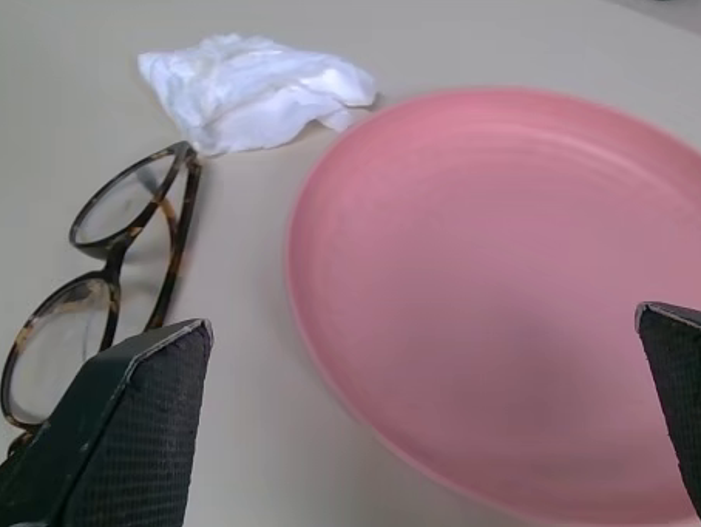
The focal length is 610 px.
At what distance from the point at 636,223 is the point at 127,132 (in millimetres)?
234

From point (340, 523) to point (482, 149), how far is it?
7.13 inches

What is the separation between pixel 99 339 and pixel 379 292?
4.04 inches

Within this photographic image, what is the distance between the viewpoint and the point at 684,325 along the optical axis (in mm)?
87

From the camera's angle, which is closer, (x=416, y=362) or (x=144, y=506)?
(x=144, y=506)

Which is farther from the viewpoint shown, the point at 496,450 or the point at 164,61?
the point at 164,61

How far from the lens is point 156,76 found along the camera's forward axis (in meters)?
0.282

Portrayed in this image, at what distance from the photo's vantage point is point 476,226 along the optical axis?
261 mm

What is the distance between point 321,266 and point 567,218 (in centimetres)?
11.2

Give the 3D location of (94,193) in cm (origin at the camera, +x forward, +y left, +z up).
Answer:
(25.9, 10.7, 2.9)

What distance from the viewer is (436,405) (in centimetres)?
20.1

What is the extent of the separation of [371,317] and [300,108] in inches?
4.19

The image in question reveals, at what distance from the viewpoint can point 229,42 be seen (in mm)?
306

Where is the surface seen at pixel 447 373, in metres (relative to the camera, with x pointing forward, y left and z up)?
(0.211, -0.034, -0.038)

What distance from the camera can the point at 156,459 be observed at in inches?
2.99

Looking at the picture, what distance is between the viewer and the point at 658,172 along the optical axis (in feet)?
0.936

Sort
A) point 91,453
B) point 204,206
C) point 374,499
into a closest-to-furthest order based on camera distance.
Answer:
point 91,453 < point 374,499 < point 204,206

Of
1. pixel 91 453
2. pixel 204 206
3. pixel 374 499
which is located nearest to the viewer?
pixel 91 453

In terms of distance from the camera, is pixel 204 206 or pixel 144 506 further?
pixel 204 206

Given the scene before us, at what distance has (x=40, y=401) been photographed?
199mm

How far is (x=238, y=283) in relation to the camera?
23.4 cm

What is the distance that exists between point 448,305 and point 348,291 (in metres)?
0.039

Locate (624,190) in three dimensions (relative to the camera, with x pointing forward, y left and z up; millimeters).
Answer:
(278, -126, 33)
